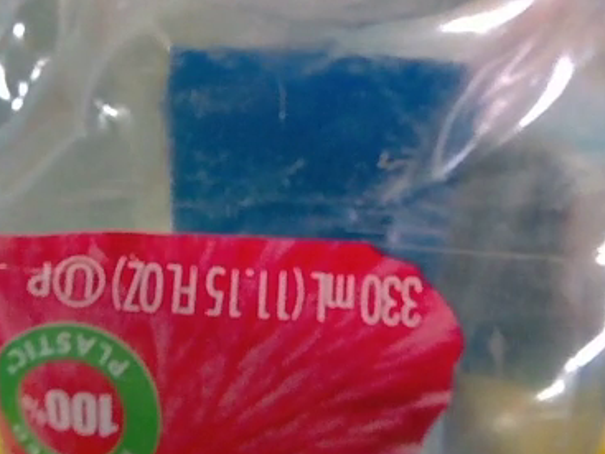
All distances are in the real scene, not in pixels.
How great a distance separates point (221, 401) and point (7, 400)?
1.9cm

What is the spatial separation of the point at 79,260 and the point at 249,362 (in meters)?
0.02

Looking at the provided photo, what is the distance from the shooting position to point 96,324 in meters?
0.05

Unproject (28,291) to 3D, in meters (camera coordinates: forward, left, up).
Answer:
(0.053, 0.023, -0.005)

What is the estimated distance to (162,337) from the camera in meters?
0.05

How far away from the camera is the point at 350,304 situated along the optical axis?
0.05m

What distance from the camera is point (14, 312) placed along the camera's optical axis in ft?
0.17

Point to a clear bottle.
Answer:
(305, 187)

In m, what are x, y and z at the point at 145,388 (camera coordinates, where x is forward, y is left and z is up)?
(0.053, 0.013, -0.013)

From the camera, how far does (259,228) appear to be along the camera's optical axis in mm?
56

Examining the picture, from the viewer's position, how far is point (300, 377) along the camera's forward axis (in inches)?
2.10

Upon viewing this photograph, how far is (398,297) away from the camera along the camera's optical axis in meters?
0.05

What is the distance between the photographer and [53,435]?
0.06m
